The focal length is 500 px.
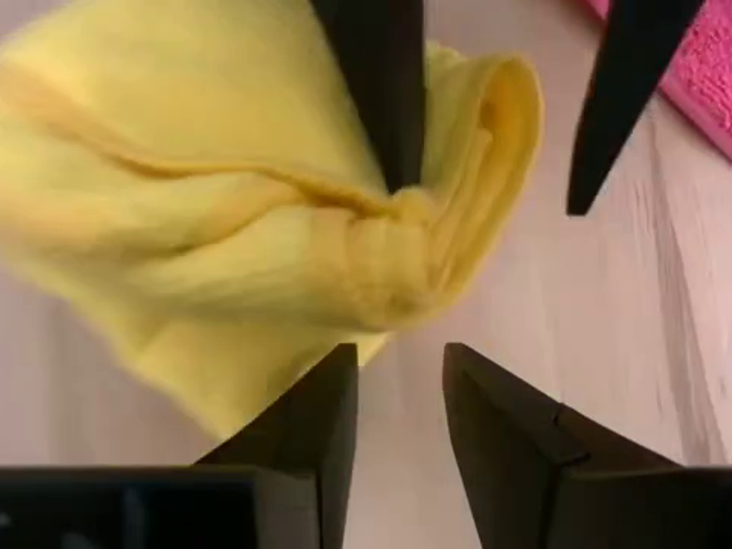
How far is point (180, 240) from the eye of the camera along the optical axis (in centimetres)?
10.4

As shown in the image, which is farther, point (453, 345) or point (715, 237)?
point (715, 237)

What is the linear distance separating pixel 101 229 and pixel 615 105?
9.9 cm

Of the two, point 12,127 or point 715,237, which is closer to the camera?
point 12,127

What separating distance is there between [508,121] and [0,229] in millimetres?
115

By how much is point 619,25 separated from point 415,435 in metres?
0.102

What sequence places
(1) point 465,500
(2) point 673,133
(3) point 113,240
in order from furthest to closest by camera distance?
(2) point 673,133
(1) point 465,500
(3) point 113,240

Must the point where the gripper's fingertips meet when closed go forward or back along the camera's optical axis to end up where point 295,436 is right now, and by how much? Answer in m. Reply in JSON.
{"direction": "back", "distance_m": 0.044}

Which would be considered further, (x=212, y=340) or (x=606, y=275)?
(x=606, y=275)

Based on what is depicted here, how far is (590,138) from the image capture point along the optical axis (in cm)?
8.4

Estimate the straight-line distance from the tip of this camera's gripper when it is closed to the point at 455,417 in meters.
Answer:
0.018

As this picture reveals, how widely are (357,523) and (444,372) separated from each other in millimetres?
53

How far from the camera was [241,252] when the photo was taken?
10.3 cm

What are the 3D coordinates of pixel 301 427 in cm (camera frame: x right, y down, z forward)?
(-0.9, 2.1, 6.7)

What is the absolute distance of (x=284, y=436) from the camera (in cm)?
6.5

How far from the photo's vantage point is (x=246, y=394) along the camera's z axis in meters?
0.116

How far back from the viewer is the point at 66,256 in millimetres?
104

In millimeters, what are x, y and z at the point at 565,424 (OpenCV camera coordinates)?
(28, 21, 69)

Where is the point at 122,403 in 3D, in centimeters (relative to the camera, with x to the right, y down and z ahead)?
(-6.1, 3.2, 12.2)

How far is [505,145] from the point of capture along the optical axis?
11.7 cm

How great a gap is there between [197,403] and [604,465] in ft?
0.295

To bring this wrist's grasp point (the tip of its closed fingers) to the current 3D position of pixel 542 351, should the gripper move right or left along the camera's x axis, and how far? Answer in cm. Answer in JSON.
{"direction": "right", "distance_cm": 4.0}

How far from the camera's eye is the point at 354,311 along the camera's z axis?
0.108 metres

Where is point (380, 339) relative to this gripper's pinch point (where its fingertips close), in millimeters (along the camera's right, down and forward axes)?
(-6, -3, 15)

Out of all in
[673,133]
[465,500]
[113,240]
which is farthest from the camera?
[673,133]

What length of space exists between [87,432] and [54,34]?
3.66 inches

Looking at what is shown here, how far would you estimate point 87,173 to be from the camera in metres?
0.105
